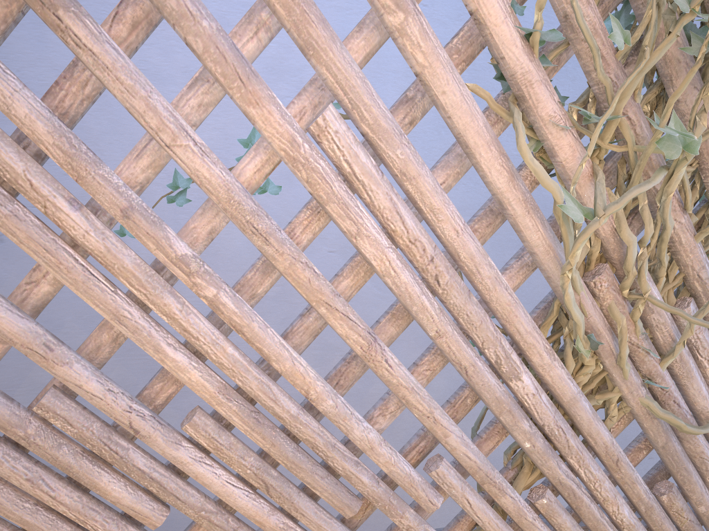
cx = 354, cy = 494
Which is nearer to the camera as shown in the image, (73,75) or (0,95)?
(0,95)

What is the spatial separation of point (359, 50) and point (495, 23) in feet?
0.45

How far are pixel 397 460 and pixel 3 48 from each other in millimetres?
1794

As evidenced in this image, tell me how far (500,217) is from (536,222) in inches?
2.5

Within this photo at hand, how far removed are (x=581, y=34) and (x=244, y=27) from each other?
35 cm

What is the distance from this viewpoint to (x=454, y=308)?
0.68m

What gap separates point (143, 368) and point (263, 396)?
154 centimetres

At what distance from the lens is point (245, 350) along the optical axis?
2.05 m

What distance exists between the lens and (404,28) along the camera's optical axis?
54cm

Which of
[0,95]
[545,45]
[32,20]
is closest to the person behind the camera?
[0,95]

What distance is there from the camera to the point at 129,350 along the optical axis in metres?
1.97

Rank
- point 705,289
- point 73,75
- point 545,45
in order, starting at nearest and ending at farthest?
point 73,75
point 545,45
point 705,289

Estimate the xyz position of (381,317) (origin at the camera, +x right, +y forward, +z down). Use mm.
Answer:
(35, 728, -226)

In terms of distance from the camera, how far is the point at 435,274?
0.65 metres

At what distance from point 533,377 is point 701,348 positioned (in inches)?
10.8

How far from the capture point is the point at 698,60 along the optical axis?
0.56 meters

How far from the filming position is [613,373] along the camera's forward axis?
0.79 metres

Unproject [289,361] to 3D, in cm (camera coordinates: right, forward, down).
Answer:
(-7, 64, -15)

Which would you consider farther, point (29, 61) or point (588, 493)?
point (29, 61)

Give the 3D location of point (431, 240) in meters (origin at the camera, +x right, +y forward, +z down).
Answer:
(0.09, 0.64, -0.28)

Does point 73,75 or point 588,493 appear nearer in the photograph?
point 73,75

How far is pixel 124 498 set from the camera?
0.64 m

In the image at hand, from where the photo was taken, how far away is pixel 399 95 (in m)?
1.82
